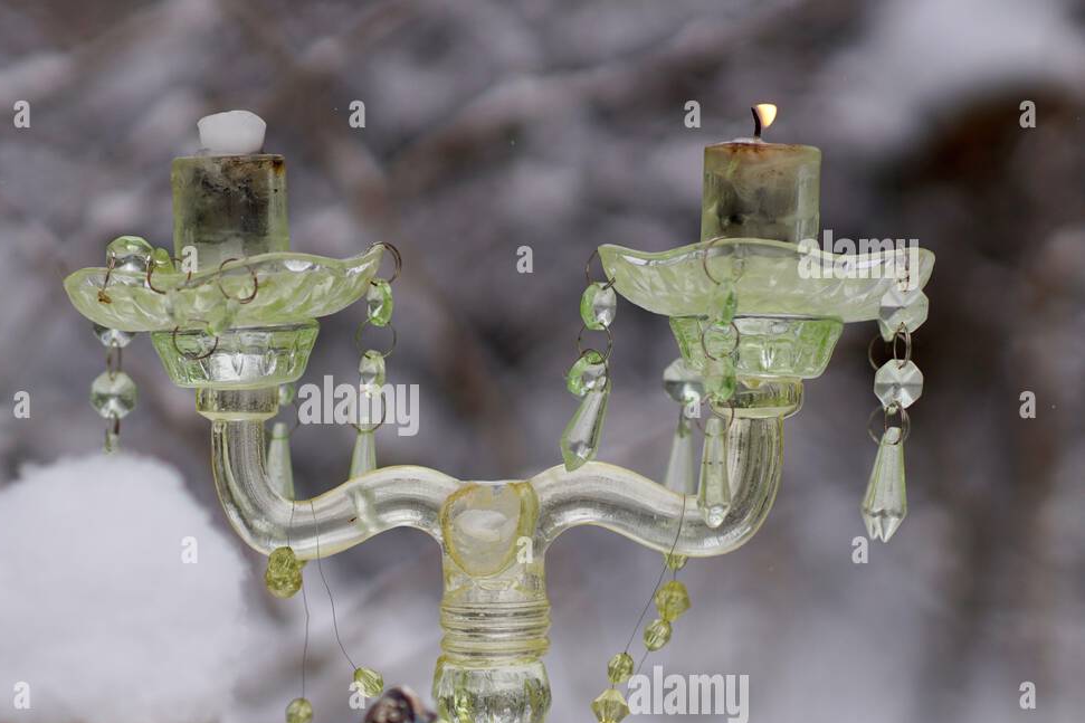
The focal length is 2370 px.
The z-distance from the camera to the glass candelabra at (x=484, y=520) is 565 mm.
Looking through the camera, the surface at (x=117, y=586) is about 821 mm away.
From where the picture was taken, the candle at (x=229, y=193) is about 548 mm away.
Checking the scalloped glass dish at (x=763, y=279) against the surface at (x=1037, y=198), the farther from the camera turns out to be the surface at (x=1037, y=198).
